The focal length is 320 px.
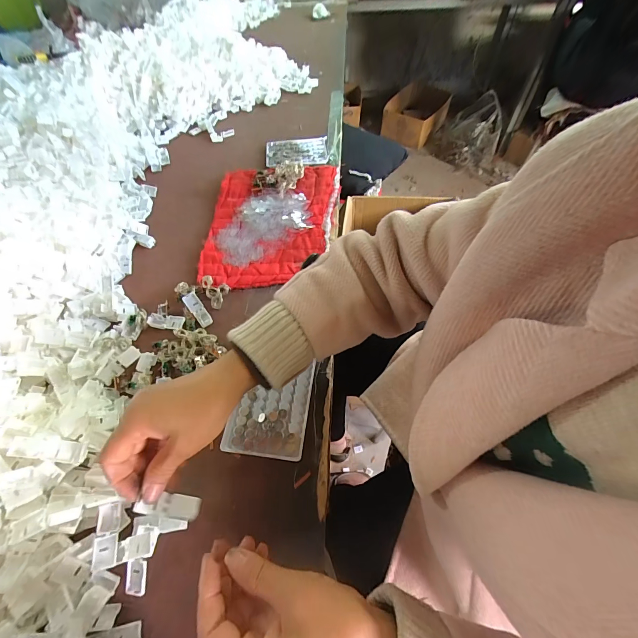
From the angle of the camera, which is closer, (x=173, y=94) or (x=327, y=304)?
(x=327, y=304)

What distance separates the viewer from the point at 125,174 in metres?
0.634

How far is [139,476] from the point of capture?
0.275 metres

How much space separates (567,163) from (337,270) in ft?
0.601

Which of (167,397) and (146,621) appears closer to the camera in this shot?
(167,397)

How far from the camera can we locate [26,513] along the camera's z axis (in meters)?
0.301

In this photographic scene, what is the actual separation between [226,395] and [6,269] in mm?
386

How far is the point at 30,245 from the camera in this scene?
1.484 feet

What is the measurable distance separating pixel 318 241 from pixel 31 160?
0.521 metres

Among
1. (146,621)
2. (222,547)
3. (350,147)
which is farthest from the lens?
(350,147)

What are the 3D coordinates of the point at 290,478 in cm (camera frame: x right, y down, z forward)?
(-3.1, 17.4, 34.9)

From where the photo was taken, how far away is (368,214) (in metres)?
1.029

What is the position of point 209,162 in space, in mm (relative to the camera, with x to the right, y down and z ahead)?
(-250, -358, 728)

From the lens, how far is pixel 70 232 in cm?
47.6

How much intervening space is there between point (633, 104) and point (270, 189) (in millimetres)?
531

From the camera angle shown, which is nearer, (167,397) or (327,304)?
(167,397)

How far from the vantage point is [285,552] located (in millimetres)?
316

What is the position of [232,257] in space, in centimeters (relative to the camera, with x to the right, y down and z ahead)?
(-14.2, -10.0, 52.4)

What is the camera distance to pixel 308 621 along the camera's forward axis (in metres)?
0.201

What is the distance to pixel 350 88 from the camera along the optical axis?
2.056 m

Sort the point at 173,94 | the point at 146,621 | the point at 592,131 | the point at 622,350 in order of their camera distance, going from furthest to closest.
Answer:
1. the point at 173,94
2. the point at 146,621
3. the point at 592,131
4. the point at 622,350

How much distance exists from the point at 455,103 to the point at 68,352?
8.012 feet

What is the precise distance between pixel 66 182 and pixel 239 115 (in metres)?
0.444
